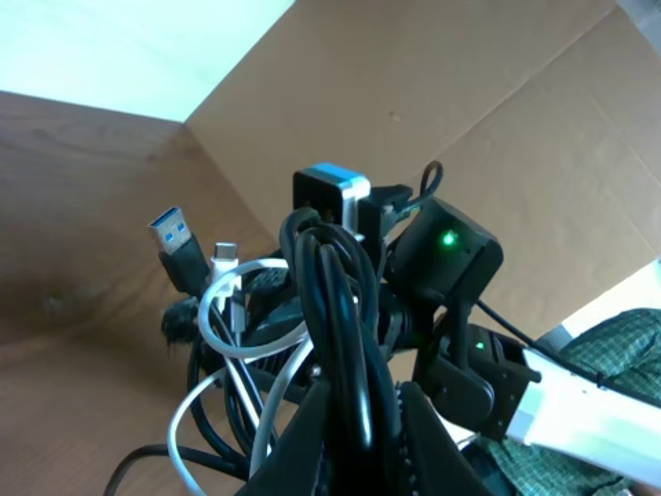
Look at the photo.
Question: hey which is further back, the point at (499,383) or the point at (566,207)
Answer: The point at (566,207), I'd say.

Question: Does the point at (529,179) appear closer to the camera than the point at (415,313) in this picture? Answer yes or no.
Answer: no

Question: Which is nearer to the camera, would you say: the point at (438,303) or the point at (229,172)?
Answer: The point at (438,303) is closer to the camera.

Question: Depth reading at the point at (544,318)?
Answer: 845 millimeters, roughly.

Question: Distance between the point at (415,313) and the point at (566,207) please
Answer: About 622 millimeters apart.

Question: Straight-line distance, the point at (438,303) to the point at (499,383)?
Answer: Roughly 71 millimeters in a straight line.

